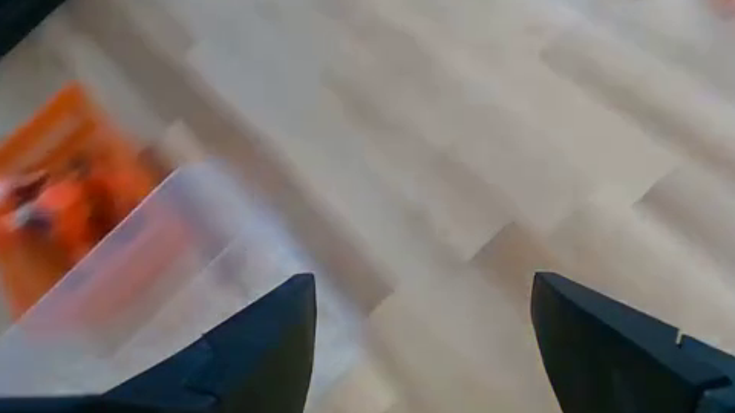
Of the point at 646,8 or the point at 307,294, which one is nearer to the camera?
the point at 307,294

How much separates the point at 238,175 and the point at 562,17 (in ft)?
0.839

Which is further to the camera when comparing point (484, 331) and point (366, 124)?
point (366, 124)

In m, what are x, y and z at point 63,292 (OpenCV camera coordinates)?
(-0.180, 0.051, 0.300)

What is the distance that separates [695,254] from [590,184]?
68 millimetres

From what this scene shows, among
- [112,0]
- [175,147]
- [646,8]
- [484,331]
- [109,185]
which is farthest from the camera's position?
[112,0]

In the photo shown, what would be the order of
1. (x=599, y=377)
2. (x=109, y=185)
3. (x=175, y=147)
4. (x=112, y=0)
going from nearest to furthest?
(x=599, y=377) < (x=109, y=185) < (x=175, y=147) < (x=112, y=0)

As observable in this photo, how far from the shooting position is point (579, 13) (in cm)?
33.3

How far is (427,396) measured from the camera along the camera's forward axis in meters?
0.284

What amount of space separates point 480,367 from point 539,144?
143 mm

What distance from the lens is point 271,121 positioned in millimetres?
381

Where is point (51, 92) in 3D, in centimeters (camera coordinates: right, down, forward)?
(-28.9, -10.4, 46.6)

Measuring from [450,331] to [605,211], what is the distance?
4.53 inches

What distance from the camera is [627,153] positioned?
0.965ft

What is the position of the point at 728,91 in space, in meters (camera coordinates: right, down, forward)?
(0.216, -0.069, 0.288)

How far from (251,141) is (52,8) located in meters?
0.295

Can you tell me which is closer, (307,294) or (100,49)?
(307,294)

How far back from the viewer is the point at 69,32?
19.19 inches

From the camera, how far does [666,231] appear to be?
0.274 meters

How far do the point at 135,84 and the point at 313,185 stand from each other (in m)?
0.205

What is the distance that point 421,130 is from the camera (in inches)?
13.41

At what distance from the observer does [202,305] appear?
1.137 ft

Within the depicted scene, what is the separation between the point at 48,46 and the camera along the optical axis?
0.491 m
